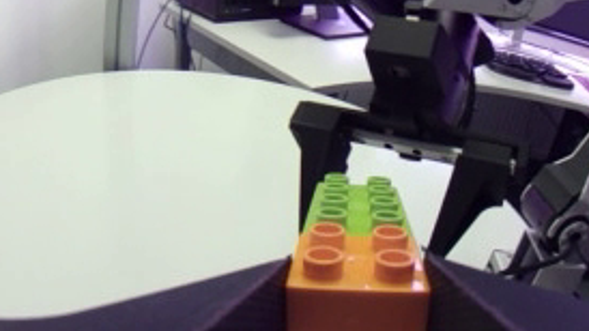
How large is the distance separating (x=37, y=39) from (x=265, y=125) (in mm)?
601

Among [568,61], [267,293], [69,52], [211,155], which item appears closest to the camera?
[267,293]

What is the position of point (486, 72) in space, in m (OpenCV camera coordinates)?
(0.602, -0.293, 1.434)

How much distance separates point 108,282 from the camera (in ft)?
1.549

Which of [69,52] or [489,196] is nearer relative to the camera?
[489,196]

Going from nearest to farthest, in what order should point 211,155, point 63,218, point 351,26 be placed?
point 63,218, point 211,155, point 351,26

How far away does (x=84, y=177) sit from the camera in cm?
62.4

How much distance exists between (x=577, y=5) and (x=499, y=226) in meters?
1.410

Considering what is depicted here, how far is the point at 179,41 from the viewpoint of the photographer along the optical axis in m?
1.526

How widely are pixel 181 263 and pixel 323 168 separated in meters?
0.278

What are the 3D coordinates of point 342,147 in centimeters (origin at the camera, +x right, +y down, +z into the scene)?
(3.2, -1.2, 32.0)

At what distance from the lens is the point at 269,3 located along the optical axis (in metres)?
1.479

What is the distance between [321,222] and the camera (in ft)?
0.420

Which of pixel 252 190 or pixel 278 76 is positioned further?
pixel 278 76

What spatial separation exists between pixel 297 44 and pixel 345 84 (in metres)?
0.280

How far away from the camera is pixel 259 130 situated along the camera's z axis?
82.6 cm

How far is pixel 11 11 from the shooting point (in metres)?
0.856

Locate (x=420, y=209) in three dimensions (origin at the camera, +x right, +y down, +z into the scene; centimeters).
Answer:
(17.9, 6.4, 68.1)

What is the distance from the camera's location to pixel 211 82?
0.981 meters

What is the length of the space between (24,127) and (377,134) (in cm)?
63.1

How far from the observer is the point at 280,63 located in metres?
1.149

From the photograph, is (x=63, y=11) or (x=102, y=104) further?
(x=63, y=11)

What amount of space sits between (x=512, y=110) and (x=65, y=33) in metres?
1.874
